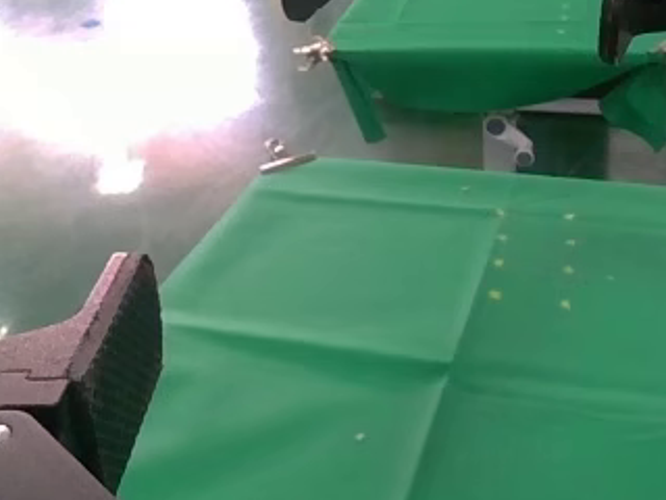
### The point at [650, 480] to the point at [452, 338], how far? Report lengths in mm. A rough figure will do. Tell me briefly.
About 227 millimeters, straight-line.

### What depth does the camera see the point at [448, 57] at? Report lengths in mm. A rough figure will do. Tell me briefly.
Depth: 1292 millimeters.

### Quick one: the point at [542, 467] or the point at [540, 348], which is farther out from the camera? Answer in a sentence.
The point at [540, 348] is the farther one.

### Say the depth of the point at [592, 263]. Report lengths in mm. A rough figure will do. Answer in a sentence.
I'd say 950 millimeters.

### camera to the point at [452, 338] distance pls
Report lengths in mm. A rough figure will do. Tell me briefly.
860 millimeters or so.

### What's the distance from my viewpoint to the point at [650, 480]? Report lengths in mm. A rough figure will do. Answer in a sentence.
That's 710 millimeters.

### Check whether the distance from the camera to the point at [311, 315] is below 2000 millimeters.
yes

